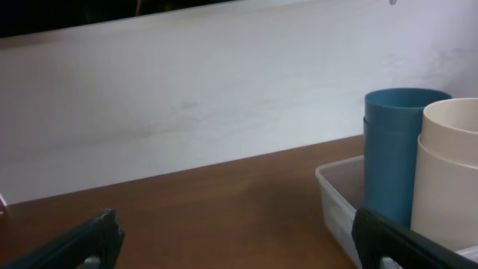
the blue cup at (392, 180) sideways distance from gripper (metres; use signs: + is right) ... 0.197
forward gap from the fingertips along the approach axis to the container at (450, 115) (metres) ... 0.167
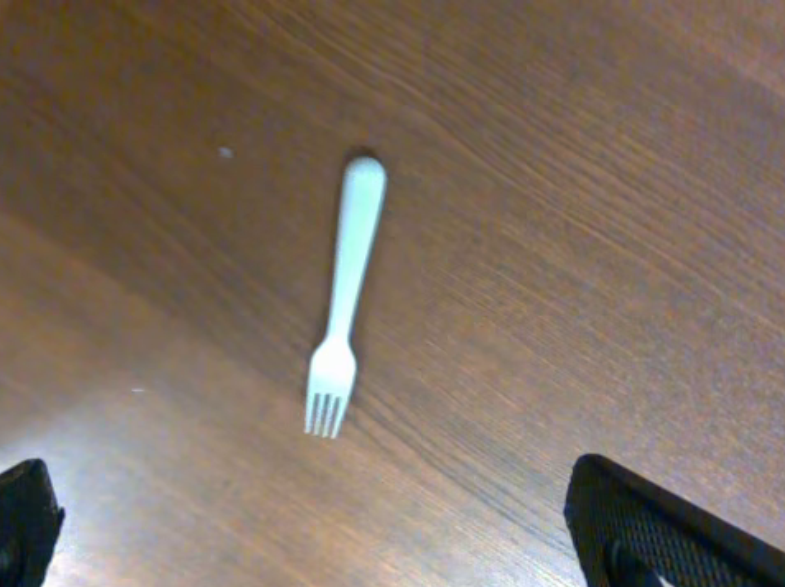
the fork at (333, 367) sideways distance from gripper (metres; count right as positive) ... 0.010
forward gap from the fingertips along the approach axis to the fork (metres) ... 0.196
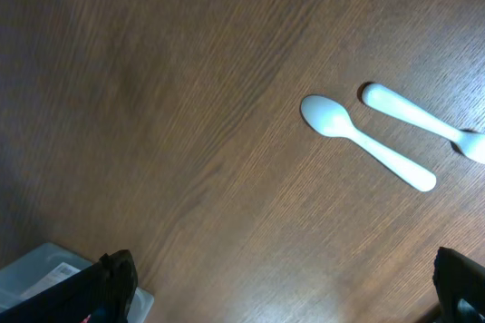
the spoon at (325, 114) sideways distance from gripper (metres; use signs: + is right) ... 0.045
forward gap from the fingertips along the approach axis to the fork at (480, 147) (metres) ... 0.186
